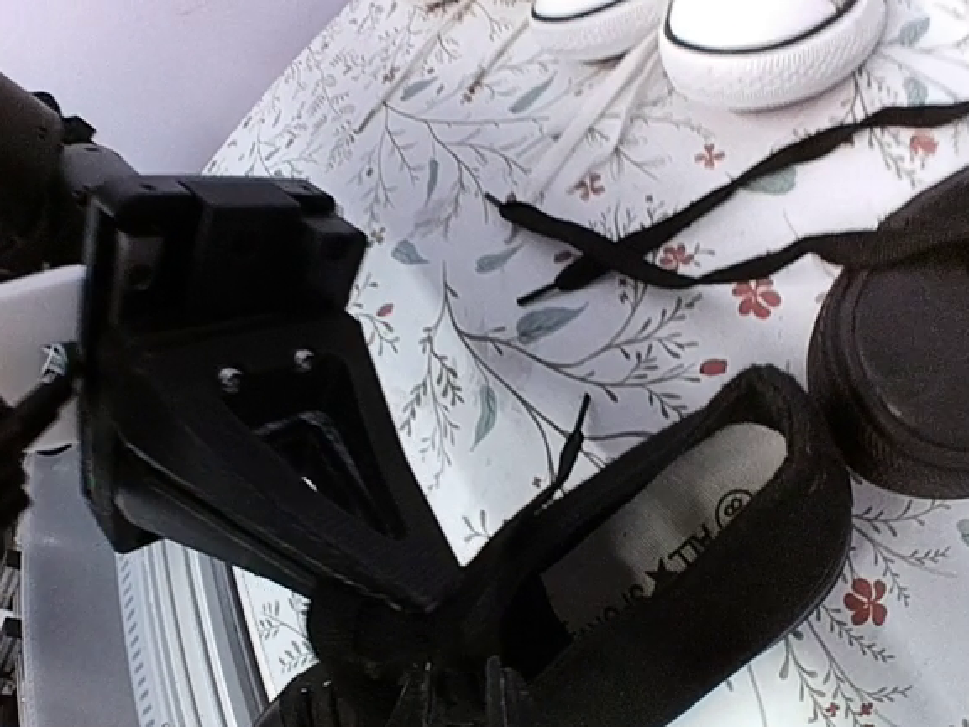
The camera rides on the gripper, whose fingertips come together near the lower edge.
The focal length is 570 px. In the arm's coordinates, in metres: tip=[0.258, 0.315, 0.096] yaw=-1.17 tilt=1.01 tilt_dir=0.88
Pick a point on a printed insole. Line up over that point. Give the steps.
Printed insole: at (657, 536)
Where the gripper would land: (555, 676)
Offset right in the picture ≈ 0.016 m
Offset up in the picture ≈ 0.036 m
Picture right, in the arm's axes = (cos(yaw), sin(yaw)) = (cos(-1.17), sin(-1.17)) = (0.390, -0.921)
Picture up, in the arm's axes = (-sin(yaw), cos(yaw)) = (0.921, 0.390)
Move = offset right × picture right + offset up × picture up = 0.016 × (0.390, -0.921) + 0.036 × (0.921, 0.390) = (0.039, -0.001) m
Goal = tip + move = (0.258, 0.315) + (0.039, -0.001) = (0.297, 0.314) m
Length of the move = √(0.039² + (-0.001)²) = 0.039 m
Lined up before the move (within 0.02 m)? 0.039 ≥ 0.02, so no
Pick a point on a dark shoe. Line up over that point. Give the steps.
Dark shoe: at (899, 353)
Where the gripper would land: (555, 676)
Offset right in the picture ≈ 0.091 m
Offset up in the picture ≈ 0.060 m
Picture right, in the arm's axes = (cos(yaw), sin(yaw)) = (cos(-1.17), sin(-1.17)) = (0.390, -0.921)
Picture up, in the arm's axes = (-sin(yaw), cos(yaw)) = (0.921, 0.390)
Move = offset right × picture right + offset up × picture up = 0.091 × (0.390, -0.921) + 0.060 × (0.921, 0.390) = (0.091, -0.060) m
Goal = tip + move = (0.258, 0.315) + (0.091, -0.060) = (0.349, 0.255) m
Length of the move = √(0.091² + (-0.060)²) = 0.109 m
Lined up before the move (within 0.02 m)? 0.109 ≥ 0.02, so no
